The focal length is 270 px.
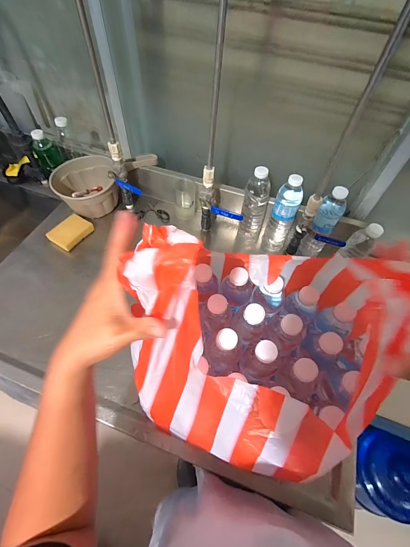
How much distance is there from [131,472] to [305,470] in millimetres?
1405

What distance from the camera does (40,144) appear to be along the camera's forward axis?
0.75m

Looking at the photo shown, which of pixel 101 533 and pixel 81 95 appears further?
pixel 101 533

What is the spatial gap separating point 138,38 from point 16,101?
0.51 m

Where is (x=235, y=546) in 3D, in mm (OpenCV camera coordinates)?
(27, 243, 237)

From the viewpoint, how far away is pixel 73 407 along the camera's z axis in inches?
10.46

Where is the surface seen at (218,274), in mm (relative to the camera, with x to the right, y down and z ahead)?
(25, 2, 478)

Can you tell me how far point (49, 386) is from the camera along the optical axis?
266 millimetres

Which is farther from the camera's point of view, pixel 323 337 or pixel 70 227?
pixel 70 227

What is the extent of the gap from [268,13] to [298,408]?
2.886 ft

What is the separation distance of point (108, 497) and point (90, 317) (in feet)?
4.75

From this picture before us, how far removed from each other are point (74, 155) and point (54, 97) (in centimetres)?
22.1

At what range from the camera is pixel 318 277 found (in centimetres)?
43.2

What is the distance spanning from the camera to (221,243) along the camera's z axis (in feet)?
2.67

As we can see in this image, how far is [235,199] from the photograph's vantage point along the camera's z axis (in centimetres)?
75.4

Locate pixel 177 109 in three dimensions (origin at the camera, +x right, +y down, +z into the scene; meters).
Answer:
(-0.087, -0.527, 0.855)

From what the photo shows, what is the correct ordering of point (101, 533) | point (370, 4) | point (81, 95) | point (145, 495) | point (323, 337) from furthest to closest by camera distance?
point (145, 495), point (101, 533), point (81, 95), point (370, 4), point (323, 337)

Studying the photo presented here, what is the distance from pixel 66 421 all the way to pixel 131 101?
30.81 inches

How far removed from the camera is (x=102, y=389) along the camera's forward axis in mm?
539

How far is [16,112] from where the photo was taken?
87.1cm

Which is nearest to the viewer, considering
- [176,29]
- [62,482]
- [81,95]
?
[62,482]

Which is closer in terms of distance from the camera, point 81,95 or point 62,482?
point 62,482

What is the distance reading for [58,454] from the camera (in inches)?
10.74
